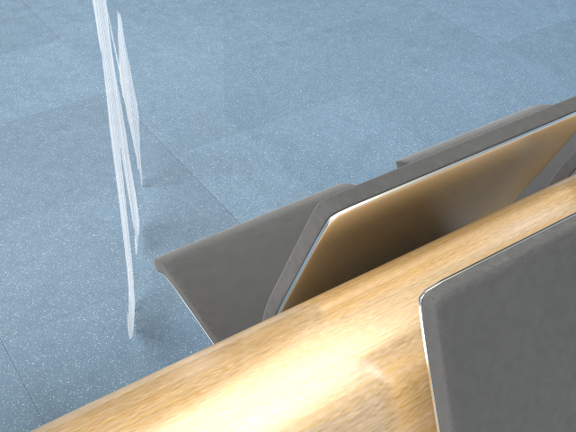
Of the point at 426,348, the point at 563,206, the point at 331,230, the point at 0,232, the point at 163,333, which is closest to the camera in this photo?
the point at 426,348

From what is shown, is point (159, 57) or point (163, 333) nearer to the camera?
point (163, 333)

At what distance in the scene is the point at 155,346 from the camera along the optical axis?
196cm

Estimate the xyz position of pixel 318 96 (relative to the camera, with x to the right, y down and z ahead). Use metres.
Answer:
(0.11, -0.44, 2.91)

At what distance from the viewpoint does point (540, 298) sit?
0.93m

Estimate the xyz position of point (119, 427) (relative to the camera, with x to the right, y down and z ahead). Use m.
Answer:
(-0.18, 0.22, 0.83)

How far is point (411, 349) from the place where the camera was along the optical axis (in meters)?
0.95

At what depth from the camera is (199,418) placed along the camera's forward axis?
848 mm

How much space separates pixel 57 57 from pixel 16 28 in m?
0.35

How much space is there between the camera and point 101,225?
7.59 feet

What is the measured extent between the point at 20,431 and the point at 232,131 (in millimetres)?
1294

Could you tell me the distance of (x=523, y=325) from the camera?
922 mm

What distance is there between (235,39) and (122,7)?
1.93ft

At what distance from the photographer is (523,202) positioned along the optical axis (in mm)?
1179

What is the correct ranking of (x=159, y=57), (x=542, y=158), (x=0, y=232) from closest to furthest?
(x=542, y=158) → (x=0, y=232) → (x=159, y=57)

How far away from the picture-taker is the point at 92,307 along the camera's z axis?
2.06 meters

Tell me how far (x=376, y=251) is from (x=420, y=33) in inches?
91.7

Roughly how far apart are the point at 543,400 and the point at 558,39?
266 centimetres

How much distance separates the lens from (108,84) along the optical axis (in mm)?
1709

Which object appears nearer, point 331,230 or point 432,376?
point 432,376

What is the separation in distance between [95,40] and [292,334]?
256cm

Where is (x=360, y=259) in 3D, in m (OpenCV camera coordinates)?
(0.11, 0.06, 1.18)

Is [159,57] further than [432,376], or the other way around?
[159,57]
